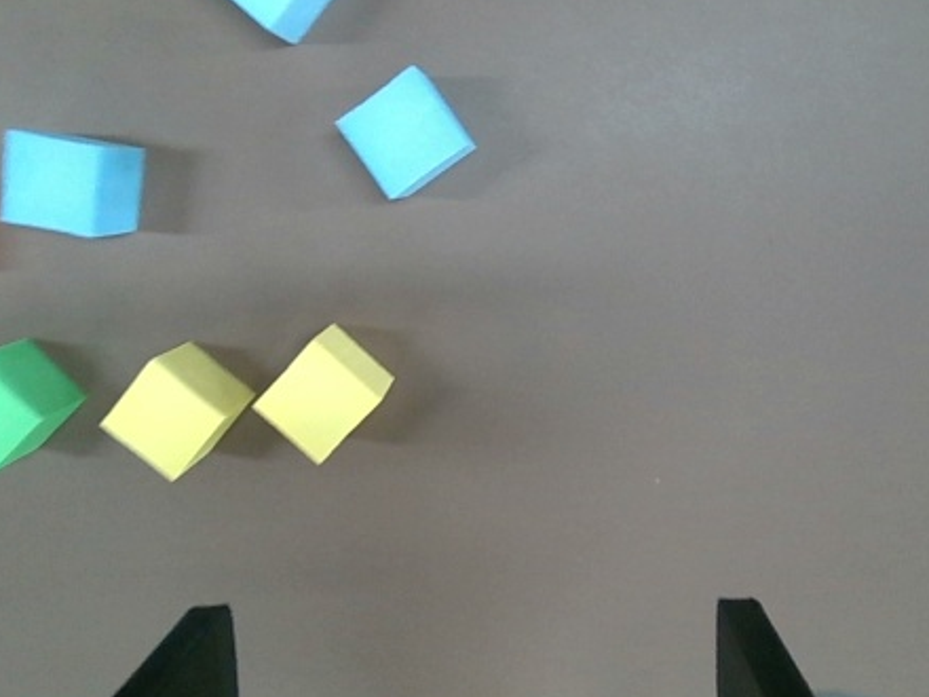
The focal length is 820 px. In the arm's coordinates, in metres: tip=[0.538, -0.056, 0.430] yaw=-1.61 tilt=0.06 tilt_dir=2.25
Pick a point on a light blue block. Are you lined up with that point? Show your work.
Light blue block: at (406, 134)
Going straight down, the gripper lands at: (536, 307)
Offset right in the picture ~ -0.078 m
Offset up in the picture ~ 0.119 m
Picture right, in the arm's axes = (cos(yaw), sin(yaw)) = (cos(-1.61), sin(-1.61)) = (-0.039, -0.999)
Picture up, in the arm's axes = (-sin(yaw), cos(yaw)) = (0.999, -0.039)
Move = offset right * picture right + offset up * picture up = -0.078 * (-0.039, -0.999) + 0.119 * (0.999, -0.039) = (0.122, 0.073) m
Target = tip + move = (0.538, -0.056) + (0.122, 0.073) = (0.660, 0.017) m
Length of the move = sqrt(0.122**2 + 0.073**2) = 0.142 m
Lined up (within 0.02 m)? 0.142 >= 0.02, so no
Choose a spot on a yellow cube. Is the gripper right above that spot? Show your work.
Yellow cube: at (180, 404)
Going straight down, the gripper lands at: (536, 307)
Offset right in the picture ~ -0.237 m
Offset up in the picture ~ -0.054 m
Picture right, in the arm's axes = (cos(yaw), sin(yaw)) = (cos(-1.61), sin(-1.61)) = (-0.039, -0.999)
Picture up, in the arm's axes = (-sin(yaw), cos(yaw)) = (0.999, -0.039)
Move = offset right * picture right + offset up * picture up = -0.237 * (-0.039, -0.999) + (-0.054) * (0.999, -0.039) = (-0.045, 0.239) m
Target = tip + move = (0.538, -0.056) + (-0.045, 0.239) = (0.493, 0.183) m
Length of the move = sqrt((-0.045)**2 + 0.239**2) = 0.243 m
Lined up (within 0.02 m)? 0.243 >= 0.02, so no
